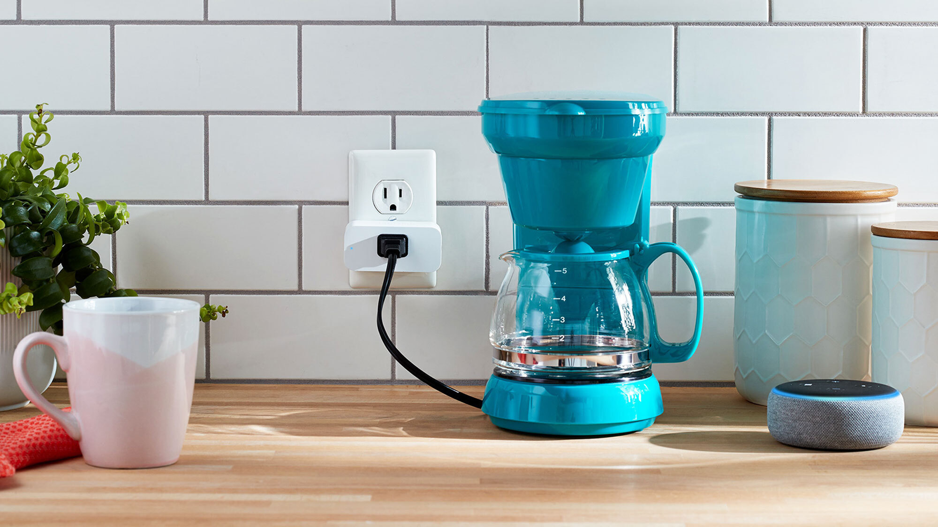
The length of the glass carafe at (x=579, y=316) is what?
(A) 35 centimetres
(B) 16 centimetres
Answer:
B
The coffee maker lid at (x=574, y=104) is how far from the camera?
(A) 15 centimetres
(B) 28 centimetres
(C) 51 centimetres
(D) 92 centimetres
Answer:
D
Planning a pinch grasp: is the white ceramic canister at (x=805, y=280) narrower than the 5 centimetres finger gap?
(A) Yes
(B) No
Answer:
B
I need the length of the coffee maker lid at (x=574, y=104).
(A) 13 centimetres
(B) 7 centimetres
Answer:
A
